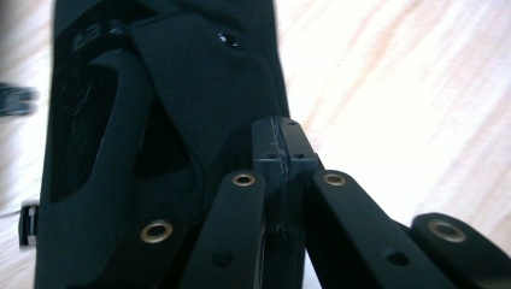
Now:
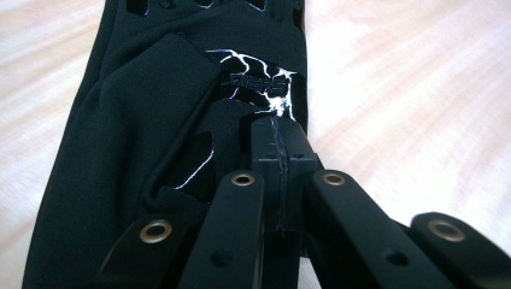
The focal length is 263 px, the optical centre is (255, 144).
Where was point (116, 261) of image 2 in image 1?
on the gripper
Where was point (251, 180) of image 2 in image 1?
on the gripper
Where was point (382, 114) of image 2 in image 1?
hidden
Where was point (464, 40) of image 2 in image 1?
out of view
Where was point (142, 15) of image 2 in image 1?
out of view
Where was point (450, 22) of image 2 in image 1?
out of view
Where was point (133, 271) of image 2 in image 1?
on the gripper
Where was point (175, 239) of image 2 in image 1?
on the gripper
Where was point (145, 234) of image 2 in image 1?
on the gripper
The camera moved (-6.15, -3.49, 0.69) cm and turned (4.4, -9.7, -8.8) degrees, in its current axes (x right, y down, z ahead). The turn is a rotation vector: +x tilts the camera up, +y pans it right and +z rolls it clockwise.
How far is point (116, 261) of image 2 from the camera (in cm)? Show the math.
Match in image 1: it moves with the camera, so can't triangulate
Estimated depth ≈ 5.2 cm
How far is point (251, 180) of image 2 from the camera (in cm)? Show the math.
Match in image 1: it moves with the camera, so can't triangulate
Estimated depth ≈ 7.7 cm
